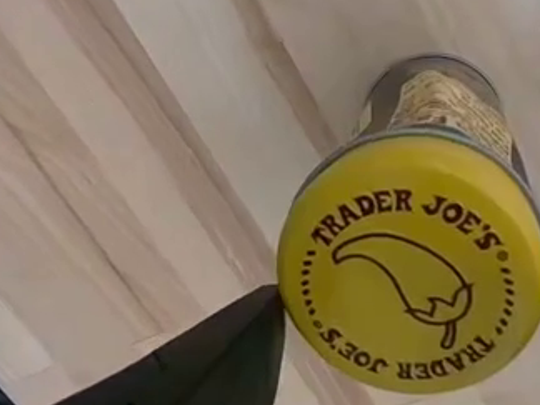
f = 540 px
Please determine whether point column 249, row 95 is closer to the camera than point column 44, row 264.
yes
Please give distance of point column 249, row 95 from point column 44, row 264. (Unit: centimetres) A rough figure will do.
approx 13cm
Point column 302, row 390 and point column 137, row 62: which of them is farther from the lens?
That would be point column 302, row 390.
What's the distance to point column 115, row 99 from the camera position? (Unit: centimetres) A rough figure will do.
It's roughly 22cm from the lens.
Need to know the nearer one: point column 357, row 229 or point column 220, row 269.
Point column 357, row 229, I think.
